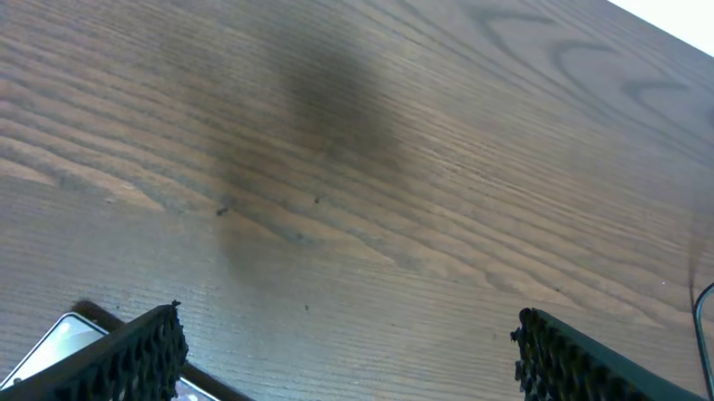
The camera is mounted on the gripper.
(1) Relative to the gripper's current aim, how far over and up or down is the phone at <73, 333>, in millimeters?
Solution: left: 155, then down: 78
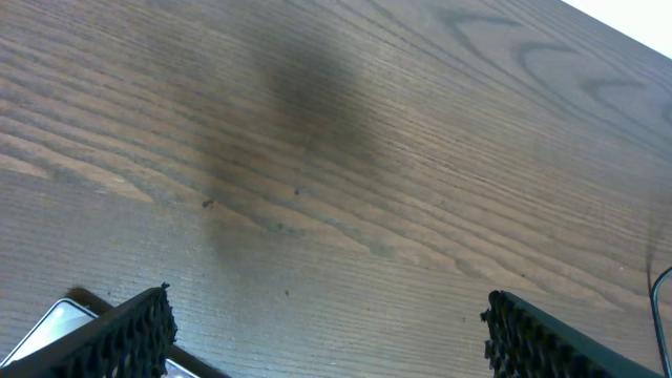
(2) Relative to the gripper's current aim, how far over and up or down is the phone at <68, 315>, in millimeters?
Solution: left: 155, then down: 79
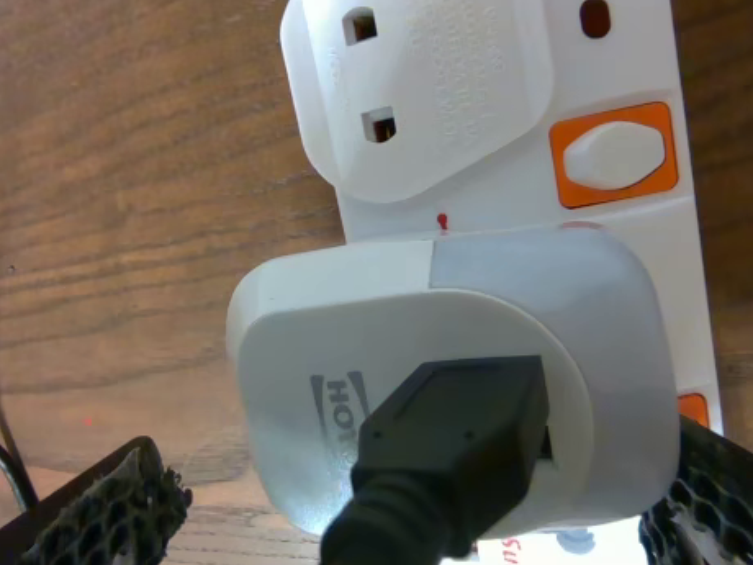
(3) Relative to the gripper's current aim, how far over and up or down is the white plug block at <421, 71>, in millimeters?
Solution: right: 8, then up: 64
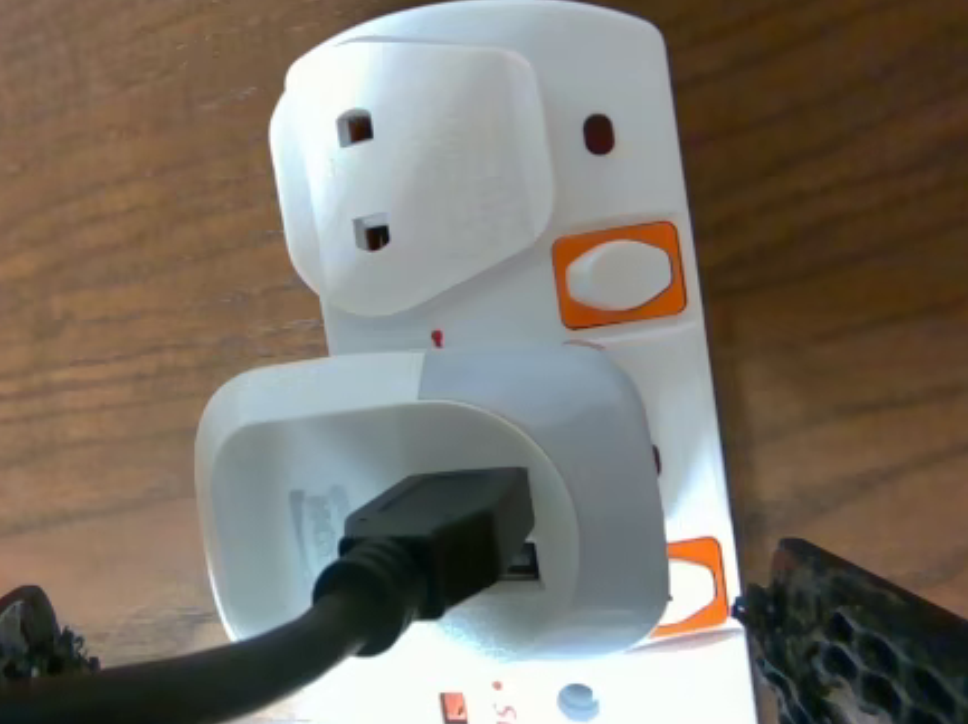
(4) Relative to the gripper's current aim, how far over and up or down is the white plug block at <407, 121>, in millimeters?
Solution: right: 4, then up: 57
